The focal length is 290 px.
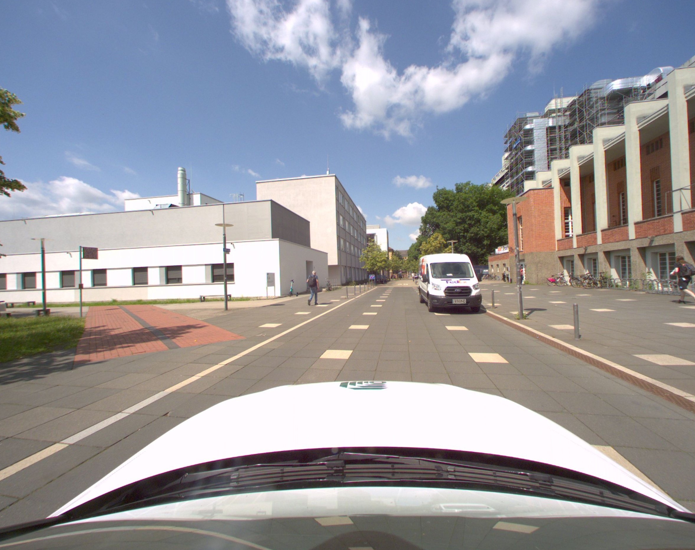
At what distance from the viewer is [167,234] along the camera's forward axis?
1045 inches

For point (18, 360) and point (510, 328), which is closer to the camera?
point (18, 360)

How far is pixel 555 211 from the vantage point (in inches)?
1015

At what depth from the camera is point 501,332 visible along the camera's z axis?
7.10 m

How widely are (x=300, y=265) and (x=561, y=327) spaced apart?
21981 millimetres

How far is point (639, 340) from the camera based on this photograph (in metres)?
5.64

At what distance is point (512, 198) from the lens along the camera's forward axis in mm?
8839

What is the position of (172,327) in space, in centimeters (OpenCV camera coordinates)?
(-520, 155, 877)

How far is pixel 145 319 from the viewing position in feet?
36.3

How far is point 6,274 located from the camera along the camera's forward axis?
2727 centimetres

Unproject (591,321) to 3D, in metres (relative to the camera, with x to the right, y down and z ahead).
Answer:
(6.90, 1.30, 7.78)

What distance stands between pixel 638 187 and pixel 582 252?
6.52 meters

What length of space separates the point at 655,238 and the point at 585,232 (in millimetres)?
10723

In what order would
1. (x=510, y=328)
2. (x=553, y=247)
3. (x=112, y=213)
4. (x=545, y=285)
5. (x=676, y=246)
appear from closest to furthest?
(x=510, y=328) → (x=676, y=246) → (x=545, y=285) → (x=553, y=247) → (x=112, y=213)

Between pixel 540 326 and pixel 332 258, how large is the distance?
3462 cm

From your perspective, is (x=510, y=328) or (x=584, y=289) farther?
(x=584, y=289)

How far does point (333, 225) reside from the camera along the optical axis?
41.1m

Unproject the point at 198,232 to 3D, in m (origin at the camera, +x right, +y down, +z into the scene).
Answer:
(-13.19, -3.76, 25.98)

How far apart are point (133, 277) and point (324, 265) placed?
18328 millimetres

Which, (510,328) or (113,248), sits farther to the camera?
(113,248)

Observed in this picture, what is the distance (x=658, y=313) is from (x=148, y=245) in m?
33.5

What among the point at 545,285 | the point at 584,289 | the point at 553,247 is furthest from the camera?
the point at 553,247

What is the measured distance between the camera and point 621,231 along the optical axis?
18057mm
